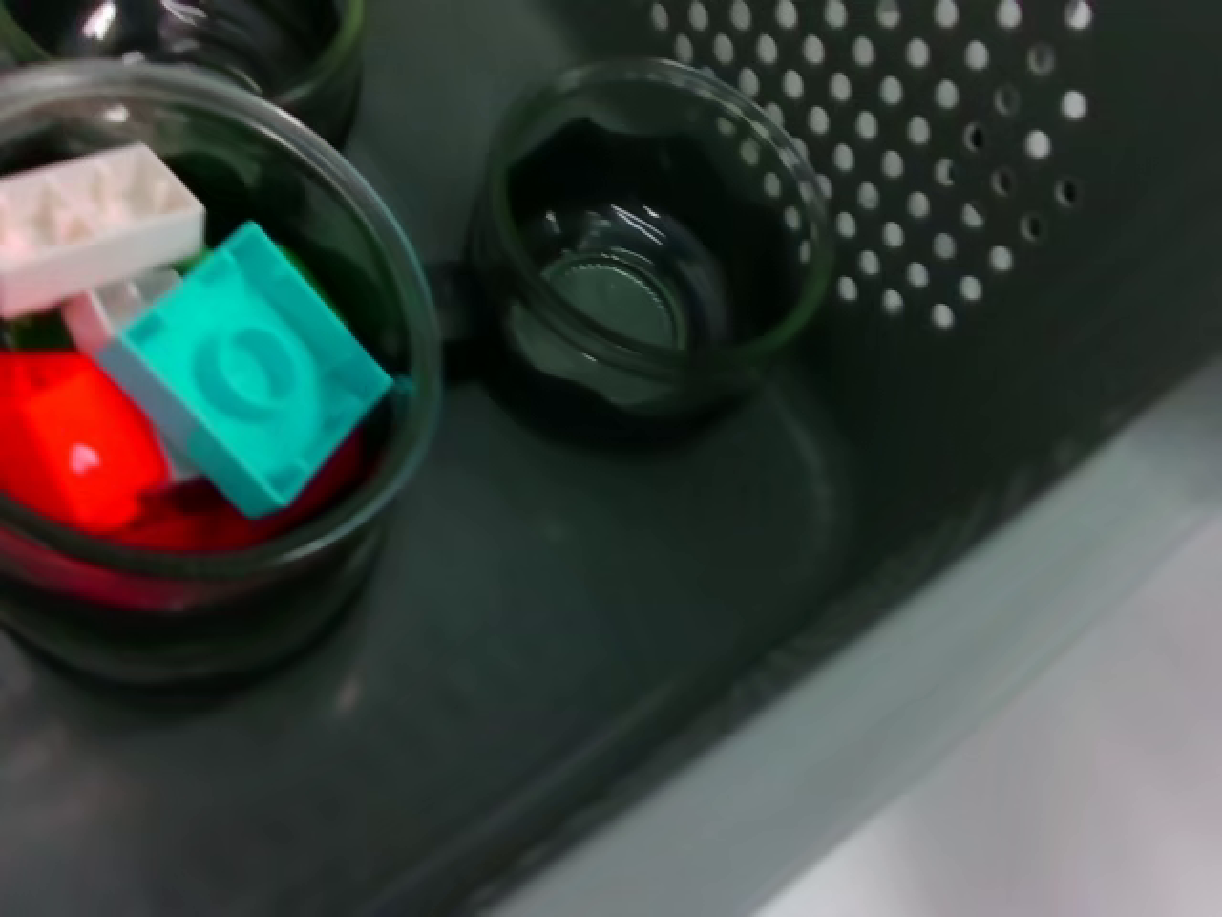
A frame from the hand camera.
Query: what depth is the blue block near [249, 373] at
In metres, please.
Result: Its depth is about 0.174 metres.
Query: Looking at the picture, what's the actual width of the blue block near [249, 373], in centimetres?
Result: It measures about 3.2 centimetres.
